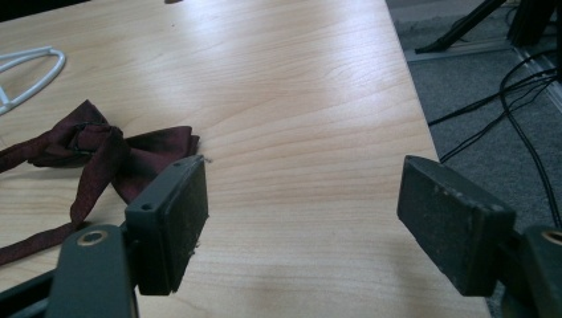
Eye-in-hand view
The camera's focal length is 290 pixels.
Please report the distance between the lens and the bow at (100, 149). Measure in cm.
Roughly 15.2 centimeters.

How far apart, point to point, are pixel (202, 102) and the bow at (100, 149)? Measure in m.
Around 0.082 meters.

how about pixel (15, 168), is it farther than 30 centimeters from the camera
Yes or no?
No.

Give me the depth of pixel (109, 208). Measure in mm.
Approximately 169 millimeters.

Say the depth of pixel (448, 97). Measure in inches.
41.4 inches, roughly.

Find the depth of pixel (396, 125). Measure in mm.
Its depth is about 160 millimeters.

